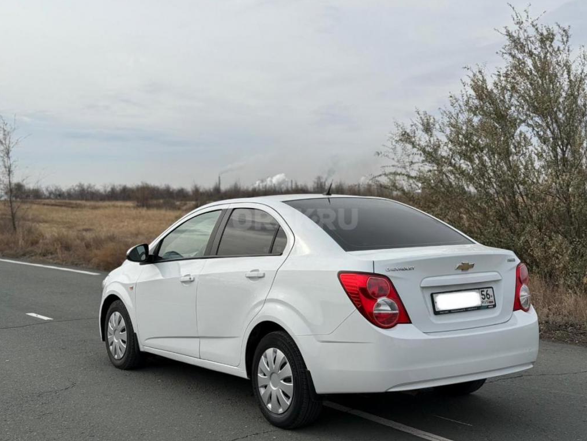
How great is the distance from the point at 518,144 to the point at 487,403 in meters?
5.84

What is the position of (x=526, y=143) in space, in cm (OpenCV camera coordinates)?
(350, -115, 1001)

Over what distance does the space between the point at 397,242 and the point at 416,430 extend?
129 centimetres

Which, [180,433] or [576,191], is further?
[576,191]

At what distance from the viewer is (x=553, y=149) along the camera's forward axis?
390 inches

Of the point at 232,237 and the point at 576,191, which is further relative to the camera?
the point at 576,191

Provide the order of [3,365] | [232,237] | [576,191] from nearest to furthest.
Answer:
[232,237], [3,365], [576,191]

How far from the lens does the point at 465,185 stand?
10.7 m

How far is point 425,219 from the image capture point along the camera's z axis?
214 inches

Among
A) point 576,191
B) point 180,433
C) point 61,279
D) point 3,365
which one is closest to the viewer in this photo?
point 180,433

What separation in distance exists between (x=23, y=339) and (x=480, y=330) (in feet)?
18.1

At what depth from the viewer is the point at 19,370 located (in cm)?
629

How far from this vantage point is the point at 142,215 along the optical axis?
63349mm

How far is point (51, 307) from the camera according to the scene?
9.99 meters

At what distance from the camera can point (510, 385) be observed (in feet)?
18.6

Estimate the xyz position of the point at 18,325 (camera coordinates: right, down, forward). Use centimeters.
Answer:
(-352, 135, 857)

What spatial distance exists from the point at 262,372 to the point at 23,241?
17465 mm

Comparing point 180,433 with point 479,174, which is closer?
point 180,433

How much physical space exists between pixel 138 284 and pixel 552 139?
6.85 m

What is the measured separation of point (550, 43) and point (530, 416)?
23.1ft

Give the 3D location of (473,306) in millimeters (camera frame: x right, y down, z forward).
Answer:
(1175, 558, 4353)

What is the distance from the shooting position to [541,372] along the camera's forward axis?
6.11m

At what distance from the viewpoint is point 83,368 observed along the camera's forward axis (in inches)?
251
